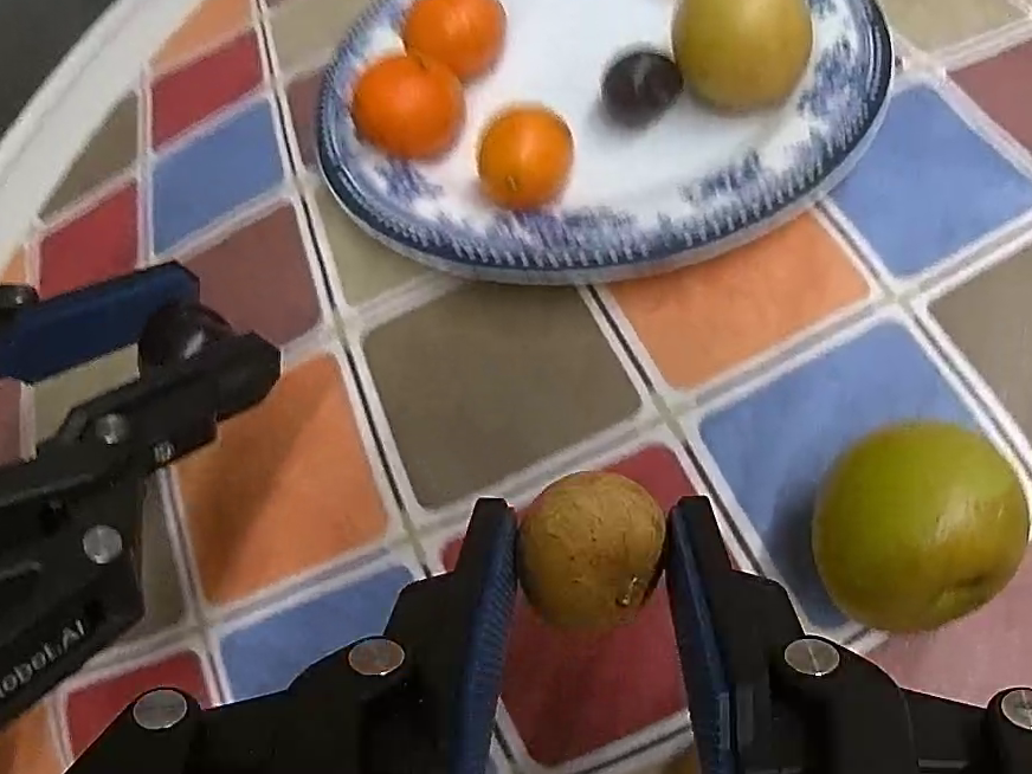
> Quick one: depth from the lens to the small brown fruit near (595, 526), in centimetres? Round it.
11 cm
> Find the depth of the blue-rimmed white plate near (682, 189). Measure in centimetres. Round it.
22 cm
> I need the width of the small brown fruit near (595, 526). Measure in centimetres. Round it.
2 cm
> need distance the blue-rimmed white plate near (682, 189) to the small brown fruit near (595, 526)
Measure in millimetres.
135 mm
